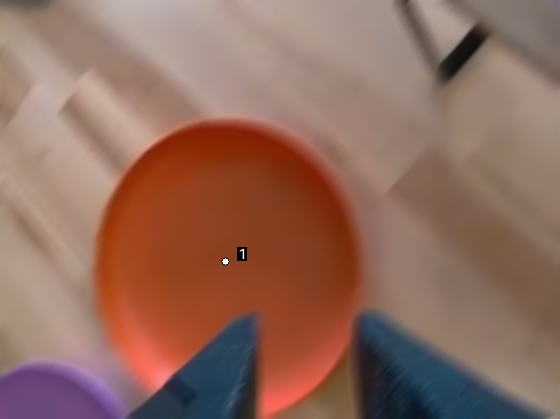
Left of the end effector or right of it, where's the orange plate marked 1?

left

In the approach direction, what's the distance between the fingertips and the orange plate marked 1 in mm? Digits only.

253

